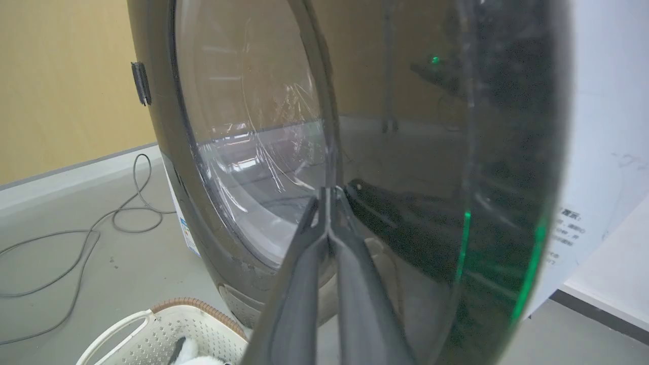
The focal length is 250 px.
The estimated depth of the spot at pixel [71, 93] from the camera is 74 centimeters.
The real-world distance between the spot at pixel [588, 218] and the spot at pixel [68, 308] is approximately 87 centimeters.
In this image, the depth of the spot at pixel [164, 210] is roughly 81 centimeters.
